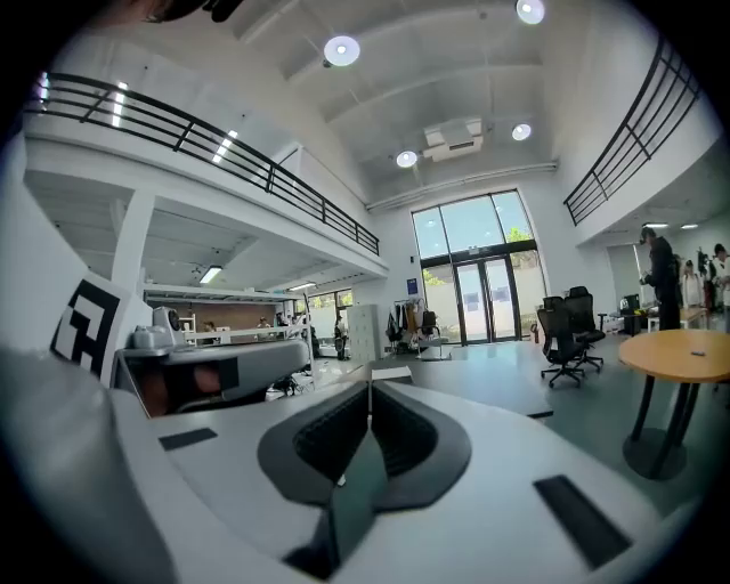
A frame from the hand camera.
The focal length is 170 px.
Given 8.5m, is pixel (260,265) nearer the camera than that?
yes
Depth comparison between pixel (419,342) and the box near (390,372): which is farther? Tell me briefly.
My answer is pixel (419,342).
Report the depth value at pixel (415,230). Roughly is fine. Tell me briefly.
5.6m from the camera.
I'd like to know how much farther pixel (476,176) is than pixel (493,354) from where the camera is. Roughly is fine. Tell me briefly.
It's 0.7m farther away.
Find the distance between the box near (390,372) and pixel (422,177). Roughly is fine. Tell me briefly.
That's roughly 6.1m.
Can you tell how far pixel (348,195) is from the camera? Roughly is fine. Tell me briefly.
I'd say 4.8m.
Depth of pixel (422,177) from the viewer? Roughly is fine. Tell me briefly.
5.0m or so.
